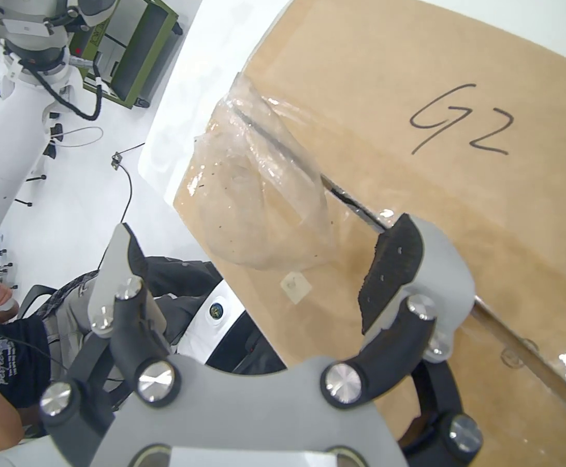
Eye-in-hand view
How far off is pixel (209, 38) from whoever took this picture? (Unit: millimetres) 435
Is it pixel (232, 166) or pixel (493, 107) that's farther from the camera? pixel (232, 166)
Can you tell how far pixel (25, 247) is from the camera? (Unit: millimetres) 2433
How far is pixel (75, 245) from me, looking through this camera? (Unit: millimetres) 1855
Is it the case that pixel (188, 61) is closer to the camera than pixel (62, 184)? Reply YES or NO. YES
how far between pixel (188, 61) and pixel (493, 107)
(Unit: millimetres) 541
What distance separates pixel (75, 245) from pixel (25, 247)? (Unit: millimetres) 1345
